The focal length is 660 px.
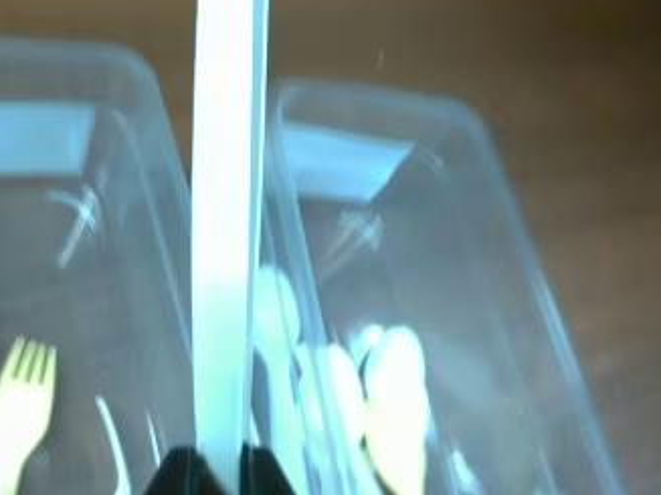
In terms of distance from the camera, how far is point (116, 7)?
0.433 meters

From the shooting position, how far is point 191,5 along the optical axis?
0.466 meters

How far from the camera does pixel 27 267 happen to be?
31.9 cm

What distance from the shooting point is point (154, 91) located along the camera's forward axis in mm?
289

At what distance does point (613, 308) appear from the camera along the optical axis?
0.511 m

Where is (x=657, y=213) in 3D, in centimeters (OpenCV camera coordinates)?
(26.9, -2.9, 59.5)

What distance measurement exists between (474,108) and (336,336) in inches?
10.24

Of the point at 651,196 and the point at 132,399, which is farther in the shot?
the point at 651,196

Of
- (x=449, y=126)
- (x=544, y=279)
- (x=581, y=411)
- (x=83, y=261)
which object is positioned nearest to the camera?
(x=83, y=261)

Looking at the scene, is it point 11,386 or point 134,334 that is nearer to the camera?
point 11,386

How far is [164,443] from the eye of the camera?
1.022 feet

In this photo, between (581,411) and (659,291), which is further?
(659,291)

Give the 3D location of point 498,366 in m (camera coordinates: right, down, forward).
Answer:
(0.103, 0.075, 0.435)

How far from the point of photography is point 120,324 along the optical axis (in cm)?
32.9

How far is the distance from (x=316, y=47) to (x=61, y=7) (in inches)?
7.48

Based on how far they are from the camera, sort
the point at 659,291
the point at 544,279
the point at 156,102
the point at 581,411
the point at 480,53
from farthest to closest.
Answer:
the point at 480,53
the point at 659,291
the point at 544,279
the point at 581,411
the point at 156,102

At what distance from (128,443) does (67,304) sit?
0.077 meters

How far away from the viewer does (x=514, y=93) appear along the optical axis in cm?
58.9

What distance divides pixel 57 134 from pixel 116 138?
0.096 ft

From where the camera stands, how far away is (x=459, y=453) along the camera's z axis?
390 millimetres

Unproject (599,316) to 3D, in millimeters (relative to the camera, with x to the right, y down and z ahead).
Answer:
(188, 49, 501)

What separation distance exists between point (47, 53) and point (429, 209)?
9.63 inches

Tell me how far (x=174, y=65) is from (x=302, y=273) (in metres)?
0.169
